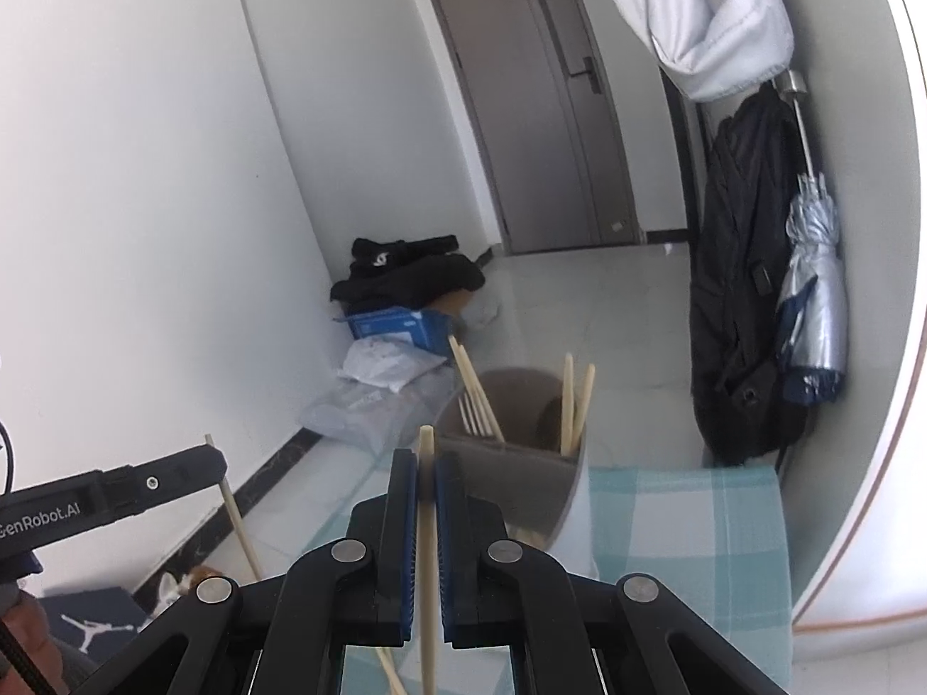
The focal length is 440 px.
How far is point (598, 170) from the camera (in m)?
2.130
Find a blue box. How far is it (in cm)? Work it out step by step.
Location: (429, 329)
Edges: (350, 315), (448, 335)
Size in the image = sqrt((448 - 350)**2 + (335 - 315)**2) = 100 px
True size ~ 34.1 cm
Distance from the camera = focal length * true size / size in the image = 440 * 34.1 / 100 = 150.0 cm
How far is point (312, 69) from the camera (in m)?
1.359
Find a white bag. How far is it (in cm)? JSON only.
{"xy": [720, 53], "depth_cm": 26.5}
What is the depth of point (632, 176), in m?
2.053
